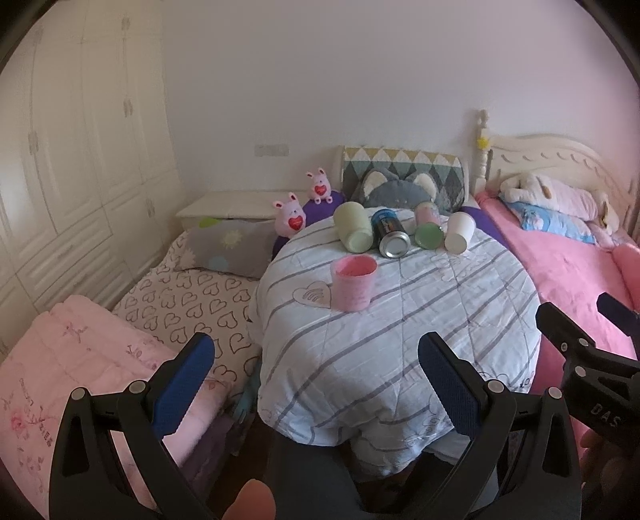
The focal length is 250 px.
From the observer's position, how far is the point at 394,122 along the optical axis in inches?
46.82

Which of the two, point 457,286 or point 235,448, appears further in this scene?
point 235,448

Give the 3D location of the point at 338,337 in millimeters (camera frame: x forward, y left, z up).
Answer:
(331, -34, -102)

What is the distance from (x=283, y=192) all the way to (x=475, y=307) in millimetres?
1499

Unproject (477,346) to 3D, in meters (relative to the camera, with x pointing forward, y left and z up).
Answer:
(0.281, -0.233, -0.118)

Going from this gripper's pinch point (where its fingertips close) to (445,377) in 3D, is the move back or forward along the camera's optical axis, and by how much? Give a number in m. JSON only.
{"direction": "back", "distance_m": 0.048}

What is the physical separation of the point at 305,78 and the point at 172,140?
124.7cm

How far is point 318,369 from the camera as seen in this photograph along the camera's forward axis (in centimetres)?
30.6

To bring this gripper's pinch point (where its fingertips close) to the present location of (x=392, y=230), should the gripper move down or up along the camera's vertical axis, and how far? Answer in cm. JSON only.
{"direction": "up", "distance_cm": 10.0}

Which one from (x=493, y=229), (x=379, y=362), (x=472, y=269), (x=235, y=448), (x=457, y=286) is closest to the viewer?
(x=379, y=362)

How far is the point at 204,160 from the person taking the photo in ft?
5.557

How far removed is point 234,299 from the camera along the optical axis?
105.7cm

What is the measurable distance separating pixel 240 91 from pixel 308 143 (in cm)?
62.7

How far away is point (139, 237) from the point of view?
1561mm

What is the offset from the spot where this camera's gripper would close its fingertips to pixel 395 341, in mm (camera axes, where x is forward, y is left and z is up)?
(185, -113, -72)

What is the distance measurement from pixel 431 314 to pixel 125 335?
887 mm

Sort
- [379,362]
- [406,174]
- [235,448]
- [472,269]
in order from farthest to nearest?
[406,174], [235,448], [472,269], [379,362]

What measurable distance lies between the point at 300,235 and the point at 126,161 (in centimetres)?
167.0

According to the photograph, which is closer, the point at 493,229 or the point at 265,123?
the point at 493,229

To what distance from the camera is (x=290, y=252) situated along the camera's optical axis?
528 mm

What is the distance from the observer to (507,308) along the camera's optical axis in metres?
0.326

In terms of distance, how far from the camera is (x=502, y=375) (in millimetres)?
237

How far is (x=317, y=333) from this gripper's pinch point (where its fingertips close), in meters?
0.220

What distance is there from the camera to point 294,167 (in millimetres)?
1539

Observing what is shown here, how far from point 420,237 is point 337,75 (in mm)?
1209

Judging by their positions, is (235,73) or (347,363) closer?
(347,363)

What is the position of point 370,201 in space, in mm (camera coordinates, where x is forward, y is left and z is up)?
(1142, -271, 303)
